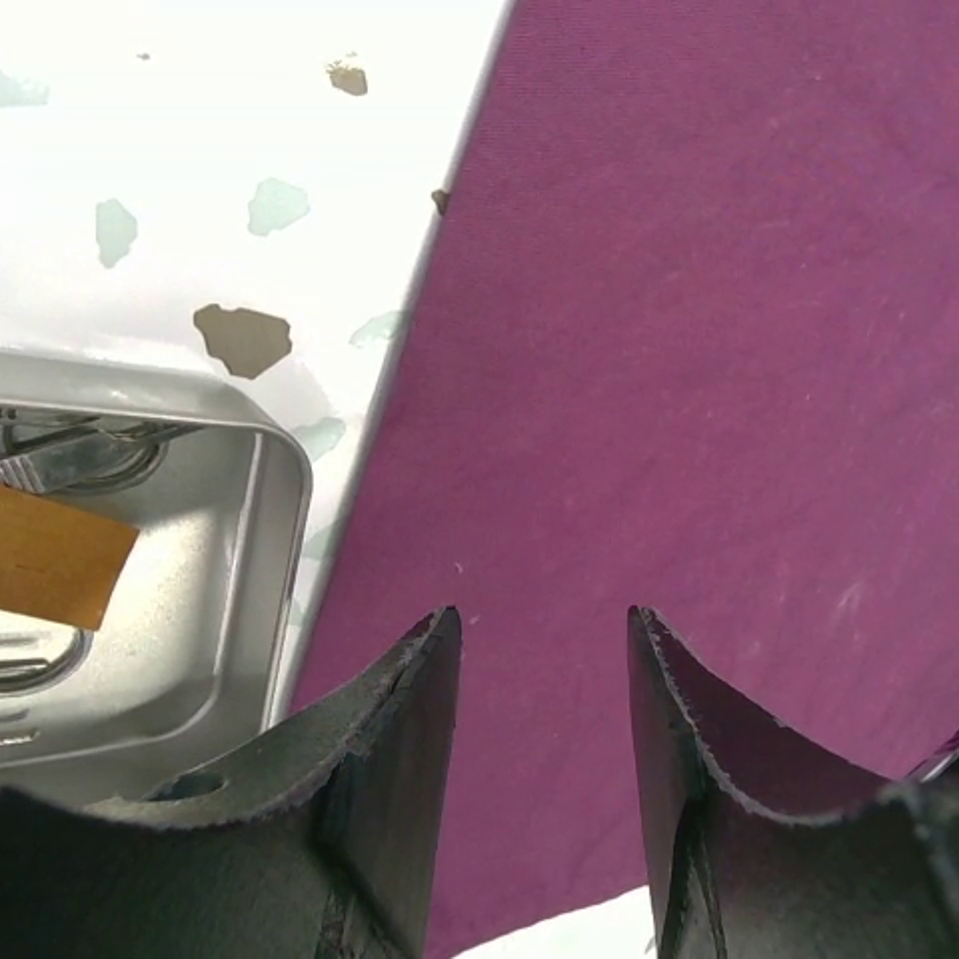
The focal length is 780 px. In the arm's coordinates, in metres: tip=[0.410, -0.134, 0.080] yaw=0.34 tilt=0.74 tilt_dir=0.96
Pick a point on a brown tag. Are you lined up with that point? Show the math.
Brown tag: at (22, 554)
Spot straight below the gripper: (397, 494)
Gap right in the picture ~ -0.077 m
Gap up in the picture ~ 0.013 m (measured in the arm's xy plane; from this camera angle, the point appears below the landing spot)
Picture right, in the arm's axes = (cos(yaw), sin(yaw)) = (cos(0.34), sin(0.34)) = (0.943, 0.333)
Picture up, in the arm's axes = (-sin(yaw), cos(yaw)) = (-0.333, 0.943)
Move = gap right * picture right + gap up * picture up = -0.077 * (0.943, 0.333) + 0.013 * (-0.333, 0.943) = (-0.077, -0.013) m
New position = tip + move = (0.410, -0.134) + (-0.077, -0.013) = (0.333, -0.147) m
Length of the move = sqrt((-0.077)**2 + (-0.013)**2) = 0.078 m
Lined up (within 0.02 m)? 0.078 >= 0.02, so no
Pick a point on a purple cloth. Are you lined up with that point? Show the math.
Purple cloth: at (756, 354)
Spot straight below the gripper: (397, 494)
Gap right in the picture ~ 0.132 m
Gap up in the picture ~ 0.015 m
Picture right, in the arm's axes = (cos(yaw), sin(yaw)) = (cos(0.34), sin(0.34)) = (0.943, 0.333)
Picture up, in the arm's axes = (-sin(yaw), cos(yaw)) = (-0.333, 0.943)
Move = gap right * picture right + gap up * picture up = 0.132 * (0.943, 0.333) + 0.015 * (-0.333, 0.943) = (0.119, 0.058) m
New position = tip + move = (0.410, -0.134) + (0.119, 0.058) = (0.529, -0.076) m
Length of the move = sqrt(0.119**2 + 0.058**2) = 0.132 m
Lined up (within 0.02 m)? 0.132 >= 0.02, so no
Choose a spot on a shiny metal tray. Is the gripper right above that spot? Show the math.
Shiny metal tray: at (186, 670)
Spot straight below the gripper: (397, 494)
Gap right in the picture ~ -0.055 m
Gap up in the picture ~ -0.030 m
Picture right, in the arm's axes = (cos(yaw), sin(yaw)) = (cos(0.34), sin(0.34)) = (0.943, 0.333)
Picture up, in the arm's axes = (-sin(yaw), cos(yaw)) = (-0.333, 0.943)
Move = gap right * picture right + gap up * picture up = -0.055 * (0.943, 0.333) + (-0.030) * (-0.333, 0.943) = (-0.042, -0.047) m
New position = tip + move = (0.410, -0.134) + (-0.042, -0.047) = (0.368, -0.181) m
Length of the move = sqrt((-0.042)**2 + (-0.047)**2) = 0.063 m
Lined up (within 0.02 m)? 0.063 >= 0.02, so no
